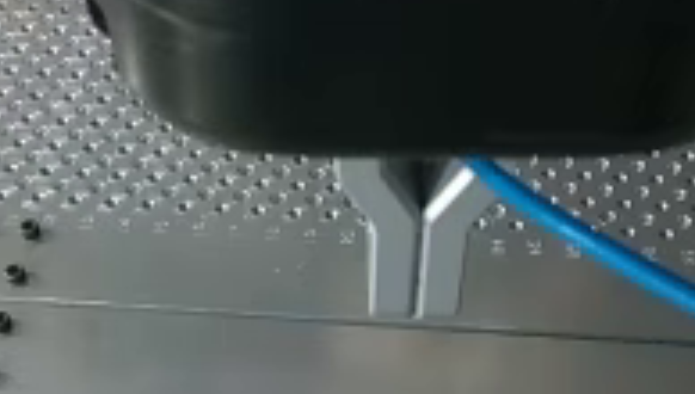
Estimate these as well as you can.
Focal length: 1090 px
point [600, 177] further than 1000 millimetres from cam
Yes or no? No.
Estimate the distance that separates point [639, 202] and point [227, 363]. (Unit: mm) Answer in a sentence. Measured point to point, point [639, 202] and point [227, 363] are 245 millimetres apart.
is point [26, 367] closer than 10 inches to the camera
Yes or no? No.
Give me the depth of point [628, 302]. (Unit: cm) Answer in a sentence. Seen from the camera, point [628, 302] lies at a depth of 55.4 centimetres.
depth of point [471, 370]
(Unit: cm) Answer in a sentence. Looking through the camera, point [471, 370] is about 52.3 centimetres away.
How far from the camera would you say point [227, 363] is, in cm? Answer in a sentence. Measured from the camera, point [227, 363] is 52.2 centimetres away.
